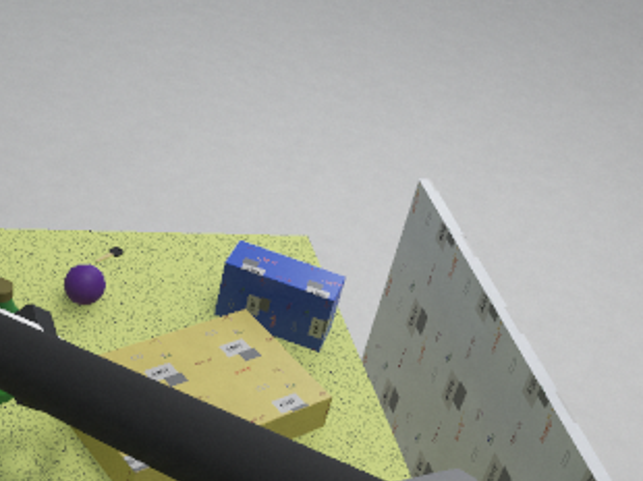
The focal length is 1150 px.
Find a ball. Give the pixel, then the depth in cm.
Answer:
[84, 285], 152.1 cm

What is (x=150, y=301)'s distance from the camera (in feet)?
5.235

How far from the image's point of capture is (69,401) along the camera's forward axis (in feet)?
2.858

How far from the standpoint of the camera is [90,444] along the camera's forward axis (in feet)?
4.359

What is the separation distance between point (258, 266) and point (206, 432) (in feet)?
2.562

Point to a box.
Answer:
(281, 293)

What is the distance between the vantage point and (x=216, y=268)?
5.560 feet

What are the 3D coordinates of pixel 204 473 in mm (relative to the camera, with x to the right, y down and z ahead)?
(-80, 160, 775)

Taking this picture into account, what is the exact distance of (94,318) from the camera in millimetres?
1539

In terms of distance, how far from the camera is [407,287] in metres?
1.856

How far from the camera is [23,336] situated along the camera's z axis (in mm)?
937

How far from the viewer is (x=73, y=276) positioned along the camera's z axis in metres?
1.525

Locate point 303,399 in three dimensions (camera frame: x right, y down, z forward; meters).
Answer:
(-0.022, 0.198, 1.418)
